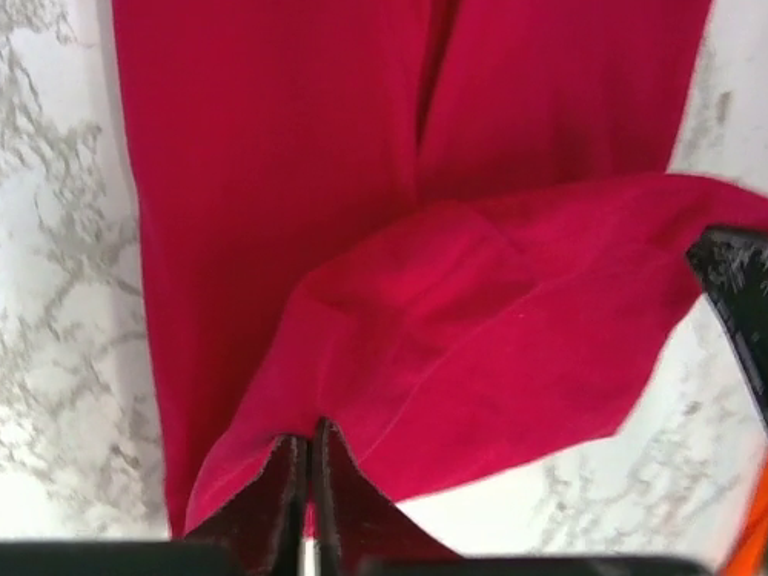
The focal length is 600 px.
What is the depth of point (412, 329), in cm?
18.8
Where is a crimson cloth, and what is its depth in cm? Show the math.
Pixel: (420, 228)
Endpoints: (143, 262), (752, 194)
Span in the image = sqrt((752 - 143)^2 + (262 - 194)^2) = 613 px
Real span: about 18.8 cm
Depth = focal length * real span / span in the image = 600 * 18.8 / 613 = 18.4 cm
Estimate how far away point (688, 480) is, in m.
0.368
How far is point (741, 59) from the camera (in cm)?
24.9
